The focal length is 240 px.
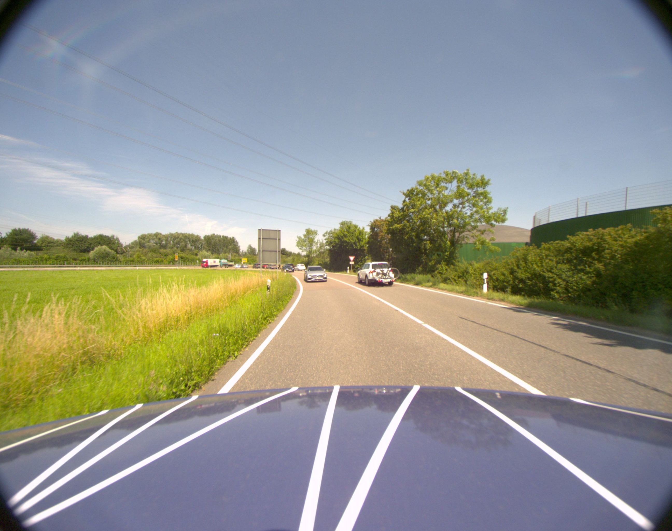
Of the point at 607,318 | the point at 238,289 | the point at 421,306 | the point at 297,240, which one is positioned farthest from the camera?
the point at 297,240

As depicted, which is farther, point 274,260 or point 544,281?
point 274,260

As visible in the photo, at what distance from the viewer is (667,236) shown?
633 cm

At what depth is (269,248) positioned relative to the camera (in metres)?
19.5

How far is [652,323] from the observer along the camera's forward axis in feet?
18.8

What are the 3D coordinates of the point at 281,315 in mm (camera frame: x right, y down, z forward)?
(-1856, 1568, 7783)

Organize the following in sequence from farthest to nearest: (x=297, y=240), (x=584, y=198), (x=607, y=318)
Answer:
(x=297, y=240), (x=584, y=198), (x=607, y=318)

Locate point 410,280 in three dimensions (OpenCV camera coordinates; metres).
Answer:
(5.24, 0.90, 16.87)

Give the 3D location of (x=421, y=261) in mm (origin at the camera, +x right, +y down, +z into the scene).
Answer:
(7209, -558, 20248)

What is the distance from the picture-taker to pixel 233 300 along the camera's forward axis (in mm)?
9853

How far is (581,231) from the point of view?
17.4m

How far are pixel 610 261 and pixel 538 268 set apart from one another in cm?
227

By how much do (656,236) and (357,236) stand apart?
2947 cm

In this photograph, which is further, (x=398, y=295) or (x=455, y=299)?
(x=398, y=295)

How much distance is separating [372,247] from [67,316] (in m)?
26.2

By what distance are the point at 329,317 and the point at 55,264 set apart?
109m

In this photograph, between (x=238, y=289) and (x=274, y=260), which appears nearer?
(x=238, y=289)

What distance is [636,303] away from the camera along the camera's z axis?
6.32 m

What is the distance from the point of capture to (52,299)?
17032 millimetres

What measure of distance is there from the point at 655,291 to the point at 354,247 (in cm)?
3014

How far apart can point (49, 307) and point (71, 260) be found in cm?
9456

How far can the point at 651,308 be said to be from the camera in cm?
610

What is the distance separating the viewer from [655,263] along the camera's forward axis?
6.37m
